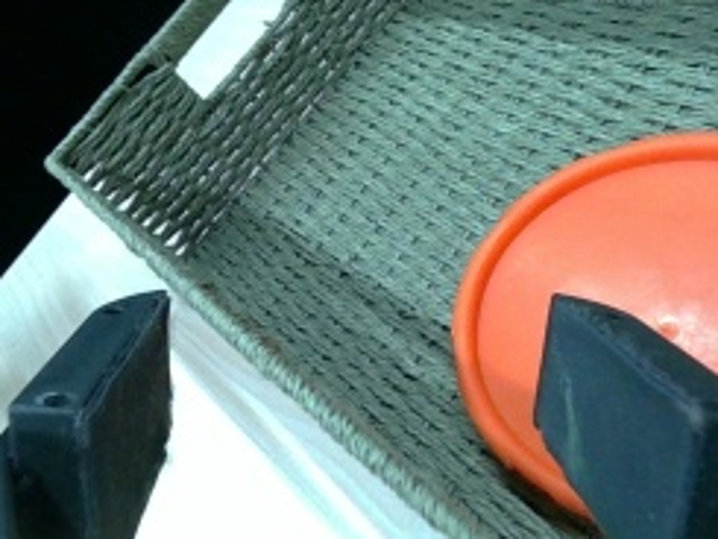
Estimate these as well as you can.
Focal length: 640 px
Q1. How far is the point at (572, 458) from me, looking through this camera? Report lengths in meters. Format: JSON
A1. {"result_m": 0.094}

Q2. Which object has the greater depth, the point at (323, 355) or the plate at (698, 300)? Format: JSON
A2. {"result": "point at (323, 355)"}

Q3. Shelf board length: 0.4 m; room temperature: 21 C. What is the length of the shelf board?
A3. 0.4 m

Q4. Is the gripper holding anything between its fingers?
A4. No, the dark gripper fingers are spread apart with nothing held between them.

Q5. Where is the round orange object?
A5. In the woven basket.

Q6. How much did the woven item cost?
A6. Can't tell from the photo.

